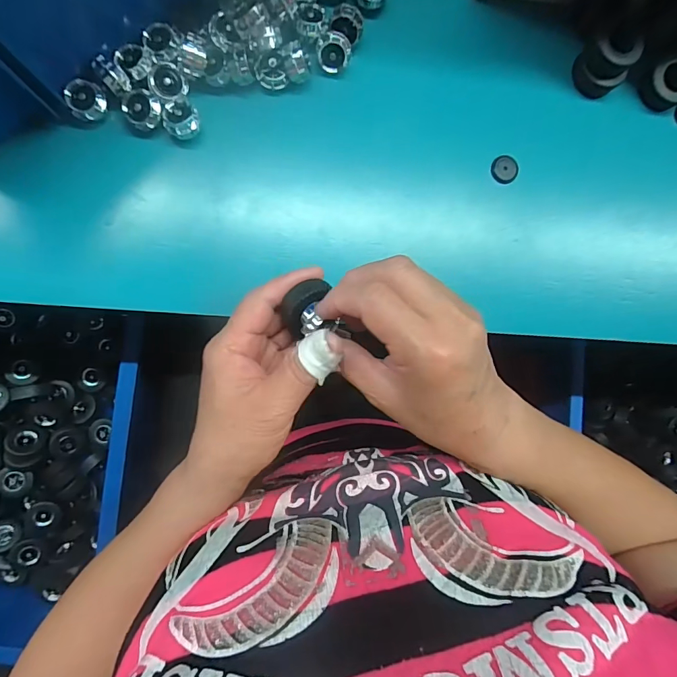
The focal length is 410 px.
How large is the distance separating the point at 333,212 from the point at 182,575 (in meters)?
0.25

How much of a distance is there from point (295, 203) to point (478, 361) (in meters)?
0.18

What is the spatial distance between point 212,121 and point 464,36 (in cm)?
22.0

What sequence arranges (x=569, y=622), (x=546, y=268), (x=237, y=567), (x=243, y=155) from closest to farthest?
(x=569, y=622), (x=237, y=567), (x=243, y=155), (x=546, y=268)

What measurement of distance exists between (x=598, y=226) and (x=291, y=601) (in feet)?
1.16

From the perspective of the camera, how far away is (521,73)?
34.5 cm

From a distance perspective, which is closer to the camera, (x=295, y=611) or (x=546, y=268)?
(x=295, y=611)

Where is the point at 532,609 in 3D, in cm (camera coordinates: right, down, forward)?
(8.3, 11.5, 17.4)

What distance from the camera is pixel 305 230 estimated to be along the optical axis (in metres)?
0.30

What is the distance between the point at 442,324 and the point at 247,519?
157mm

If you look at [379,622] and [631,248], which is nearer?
[379,622]

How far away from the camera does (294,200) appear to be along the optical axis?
0.31 meters

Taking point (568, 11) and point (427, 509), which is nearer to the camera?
point (427, 509)

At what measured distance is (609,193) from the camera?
0.35m

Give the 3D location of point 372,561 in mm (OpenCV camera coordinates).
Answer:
(17, 111, 203)

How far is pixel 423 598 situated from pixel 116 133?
1.138ft

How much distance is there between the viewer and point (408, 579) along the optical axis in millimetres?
192

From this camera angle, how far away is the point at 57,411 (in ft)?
1.57

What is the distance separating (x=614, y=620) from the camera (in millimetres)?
174

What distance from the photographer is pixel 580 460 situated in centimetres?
26.8

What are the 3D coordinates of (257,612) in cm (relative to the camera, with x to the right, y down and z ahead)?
(-3.7, 12.3, 18.4)

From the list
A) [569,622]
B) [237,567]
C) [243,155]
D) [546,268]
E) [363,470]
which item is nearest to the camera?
[569,622]

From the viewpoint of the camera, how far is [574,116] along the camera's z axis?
34.5cm
